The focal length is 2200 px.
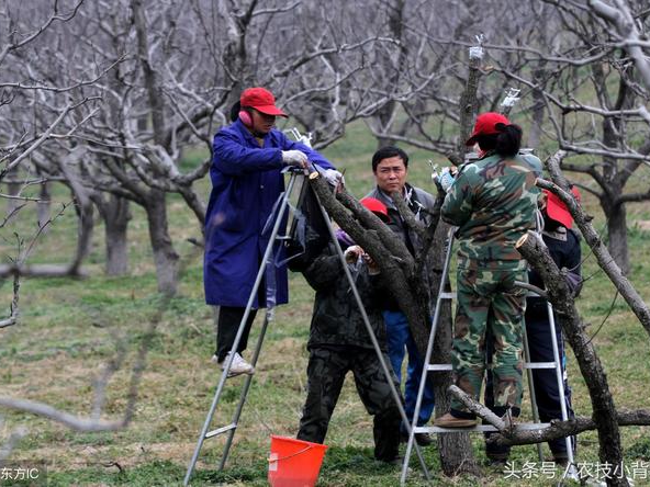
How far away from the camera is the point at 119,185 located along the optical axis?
99.6 feet

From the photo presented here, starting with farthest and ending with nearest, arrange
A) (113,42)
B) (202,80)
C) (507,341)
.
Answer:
(202,80)
(113,42)
(507,341)

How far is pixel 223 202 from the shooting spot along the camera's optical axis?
12.7m

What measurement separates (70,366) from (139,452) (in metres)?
7.08

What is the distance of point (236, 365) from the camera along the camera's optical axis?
483 inches

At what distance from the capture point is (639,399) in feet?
51.6

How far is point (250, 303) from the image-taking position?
1207cm

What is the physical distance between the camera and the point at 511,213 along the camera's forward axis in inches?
432

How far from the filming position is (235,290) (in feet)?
41.1

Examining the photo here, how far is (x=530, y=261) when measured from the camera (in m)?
9.63

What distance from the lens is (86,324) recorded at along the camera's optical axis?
26582mm

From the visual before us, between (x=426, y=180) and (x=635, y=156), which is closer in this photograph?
(x=635, y=156)

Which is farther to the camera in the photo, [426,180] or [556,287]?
[426,180]

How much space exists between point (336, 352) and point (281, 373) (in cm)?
675

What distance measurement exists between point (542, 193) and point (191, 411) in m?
5.74

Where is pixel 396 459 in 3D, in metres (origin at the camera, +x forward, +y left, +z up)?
(13.12, -0.43, -1.29)

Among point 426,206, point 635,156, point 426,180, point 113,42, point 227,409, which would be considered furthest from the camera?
point 426,180

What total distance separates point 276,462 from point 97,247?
34.3 m

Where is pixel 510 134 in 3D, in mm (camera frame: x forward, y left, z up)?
(10983, -924, 545)

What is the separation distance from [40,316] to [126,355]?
662 cm

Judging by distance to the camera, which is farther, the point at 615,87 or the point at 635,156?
the point at 615,87

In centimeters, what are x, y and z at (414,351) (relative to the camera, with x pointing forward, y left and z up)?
(1409, -57, -69)

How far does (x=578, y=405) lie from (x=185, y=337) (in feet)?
26.9
